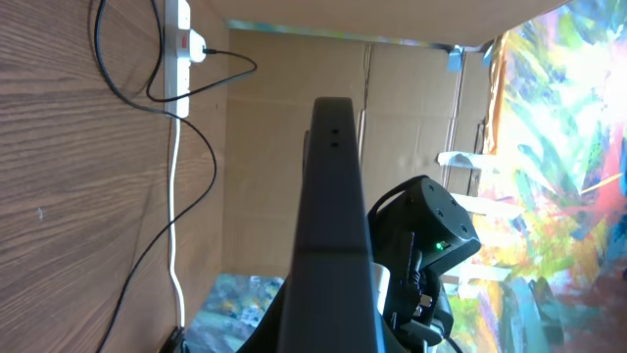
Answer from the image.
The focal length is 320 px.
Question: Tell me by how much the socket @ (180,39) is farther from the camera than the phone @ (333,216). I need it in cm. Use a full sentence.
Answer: From the viewpoint, the socket @ (180,39) is farther than the phone @ (333,216) by approximately 46.6 cm.

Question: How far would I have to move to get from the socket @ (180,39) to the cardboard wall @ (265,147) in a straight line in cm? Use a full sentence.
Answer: Between the socket @ (180,39) and the cardboard wall @ (265,147), the distance is 51.8 cm.

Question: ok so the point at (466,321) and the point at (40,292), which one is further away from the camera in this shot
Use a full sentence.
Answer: Depth comparison of the point at (466,321) and the point at (40,292): the farther is the point at (466,321).

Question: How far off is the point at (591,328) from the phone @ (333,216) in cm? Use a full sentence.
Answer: The distance of the phone @ (333,216) from the point at (591,328) is about 162.3 cm.

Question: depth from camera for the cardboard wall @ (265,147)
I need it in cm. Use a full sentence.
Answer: The cardboard wall @ (265,147) sits 103.7 cm from the camera.

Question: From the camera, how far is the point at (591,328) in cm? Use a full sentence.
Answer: The depth at the point at (591,328) is 118.9 cm.

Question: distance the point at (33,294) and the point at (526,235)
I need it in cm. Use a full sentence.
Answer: The segment joining the point at (33,294) and the point at (526,235) has a length of 131.6 cm.

